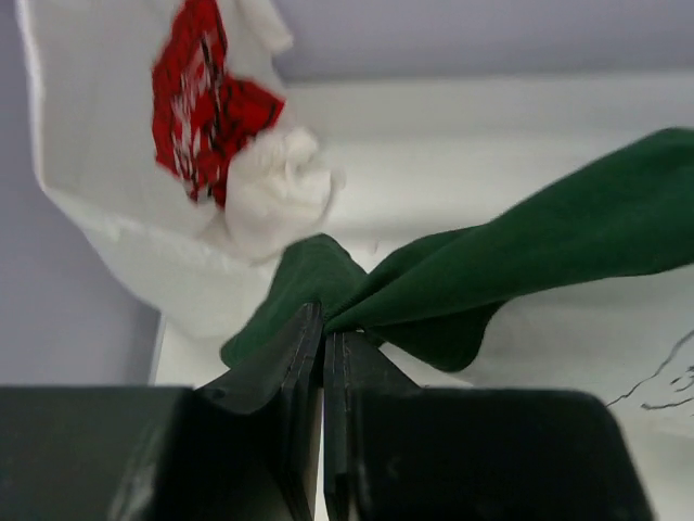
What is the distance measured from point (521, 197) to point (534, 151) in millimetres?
79

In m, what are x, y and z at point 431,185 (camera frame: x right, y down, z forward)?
(0.126, -0.117, 0.604)

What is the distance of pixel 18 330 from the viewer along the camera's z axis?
0.399m

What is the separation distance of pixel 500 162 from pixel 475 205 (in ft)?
0.261

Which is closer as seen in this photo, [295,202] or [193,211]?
[193,211]

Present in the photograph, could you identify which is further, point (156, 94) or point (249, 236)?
point (249, 236)

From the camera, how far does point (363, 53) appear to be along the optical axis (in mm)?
662

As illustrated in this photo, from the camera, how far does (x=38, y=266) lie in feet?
1.371

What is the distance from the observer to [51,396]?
34 millimetres

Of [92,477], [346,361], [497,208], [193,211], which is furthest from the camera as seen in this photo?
[497,208]

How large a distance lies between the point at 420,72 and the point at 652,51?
338mm

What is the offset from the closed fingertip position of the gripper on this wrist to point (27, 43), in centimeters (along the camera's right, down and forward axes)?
(-19.4, -15.8, 11.6)

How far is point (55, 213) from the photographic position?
436 millimetres

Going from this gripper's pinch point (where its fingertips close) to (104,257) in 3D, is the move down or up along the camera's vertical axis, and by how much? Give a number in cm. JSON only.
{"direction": "up", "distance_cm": 2.5}

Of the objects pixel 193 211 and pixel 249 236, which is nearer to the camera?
pixel 193 211

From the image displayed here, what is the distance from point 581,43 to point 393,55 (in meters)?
0.276

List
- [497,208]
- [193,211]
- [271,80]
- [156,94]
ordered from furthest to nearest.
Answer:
[271,80] → [497,208] → [193,211] → [156,94]

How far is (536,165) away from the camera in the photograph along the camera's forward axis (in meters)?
0.591

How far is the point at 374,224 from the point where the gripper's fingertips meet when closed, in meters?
0.456

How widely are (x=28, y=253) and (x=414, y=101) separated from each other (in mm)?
543

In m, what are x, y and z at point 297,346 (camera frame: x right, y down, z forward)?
(-0.011, 0.019, 0.102)

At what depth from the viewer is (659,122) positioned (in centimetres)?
59.3

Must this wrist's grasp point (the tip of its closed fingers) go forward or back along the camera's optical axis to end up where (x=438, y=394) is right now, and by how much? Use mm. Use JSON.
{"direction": "back", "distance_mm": 115}

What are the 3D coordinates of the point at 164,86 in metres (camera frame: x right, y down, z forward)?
(-0.193, -0.195, 0.454)

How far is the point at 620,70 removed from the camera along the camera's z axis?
632mm

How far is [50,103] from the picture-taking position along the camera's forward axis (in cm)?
27.6

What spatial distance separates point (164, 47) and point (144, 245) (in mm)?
231
